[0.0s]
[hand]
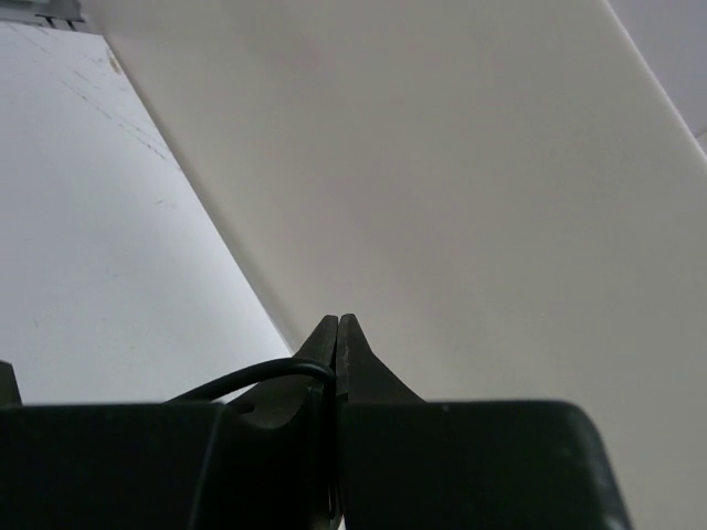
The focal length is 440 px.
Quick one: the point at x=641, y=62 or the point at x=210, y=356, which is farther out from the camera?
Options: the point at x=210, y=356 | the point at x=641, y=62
the point at x=210, y=356
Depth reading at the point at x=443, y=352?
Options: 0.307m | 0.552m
0.552m
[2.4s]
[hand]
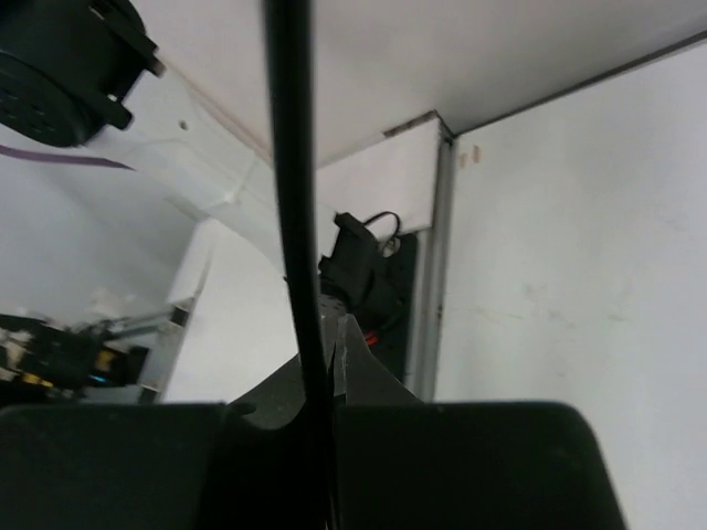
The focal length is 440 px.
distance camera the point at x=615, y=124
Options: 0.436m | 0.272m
0.436m
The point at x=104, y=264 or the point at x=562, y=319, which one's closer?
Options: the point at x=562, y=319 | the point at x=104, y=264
the point at x=562, y=319
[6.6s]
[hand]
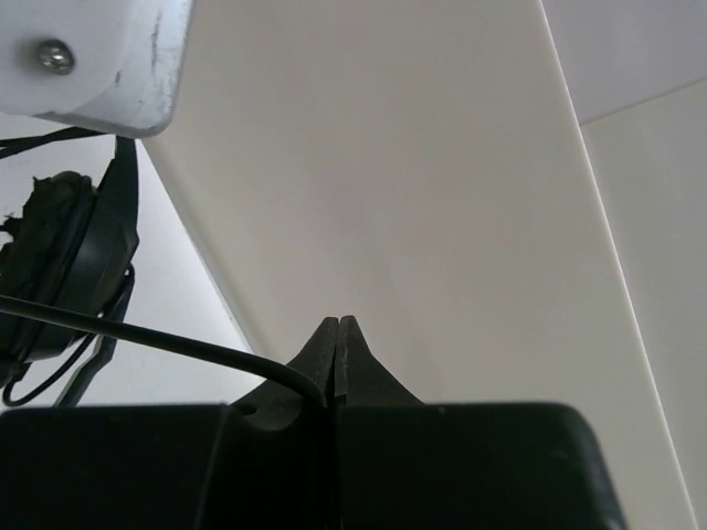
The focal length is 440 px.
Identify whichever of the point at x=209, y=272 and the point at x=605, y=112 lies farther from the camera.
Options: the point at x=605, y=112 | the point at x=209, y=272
the point at x=209, y=272
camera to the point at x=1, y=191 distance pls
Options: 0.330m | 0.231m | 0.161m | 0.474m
0.474m
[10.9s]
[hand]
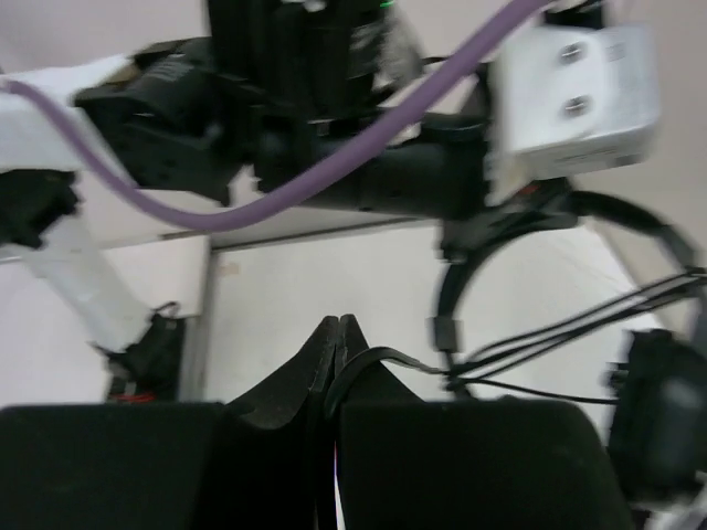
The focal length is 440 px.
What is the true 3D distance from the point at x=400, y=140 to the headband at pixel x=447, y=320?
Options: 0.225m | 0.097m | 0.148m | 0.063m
0.148m
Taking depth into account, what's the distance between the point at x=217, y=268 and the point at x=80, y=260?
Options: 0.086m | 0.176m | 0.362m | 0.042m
0.362m
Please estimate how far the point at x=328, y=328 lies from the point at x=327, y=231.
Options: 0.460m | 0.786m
0.786m
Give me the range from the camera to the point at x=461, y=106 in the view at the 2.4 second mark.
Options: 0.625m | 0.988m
0.625m
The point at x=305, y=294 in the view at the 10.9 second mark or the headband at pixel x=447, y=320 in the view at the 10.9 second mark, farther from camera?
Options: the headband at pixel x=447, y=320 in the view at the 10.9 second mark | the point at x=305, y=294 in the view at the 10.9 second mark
the point at x=305, y=294 in the view at the 10.9 second mark
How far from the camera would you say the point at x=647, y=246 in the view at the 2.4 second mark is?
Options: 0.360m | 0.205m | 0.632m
0.360m
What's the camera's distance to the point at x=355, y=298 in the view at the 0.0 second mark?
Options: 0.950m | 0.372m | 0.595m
0.595m
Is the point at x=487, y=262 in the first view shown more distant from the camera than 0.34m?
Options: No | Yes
Yes
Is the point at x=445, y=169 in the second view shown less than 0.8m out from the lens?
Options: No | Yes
Yes
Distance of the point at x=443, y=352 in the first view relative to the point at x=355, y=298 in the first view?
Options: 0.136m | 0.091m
0.136m
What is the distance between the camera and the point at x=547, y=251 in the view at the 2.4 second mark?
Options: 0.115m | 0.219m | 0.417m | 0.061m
0.417m
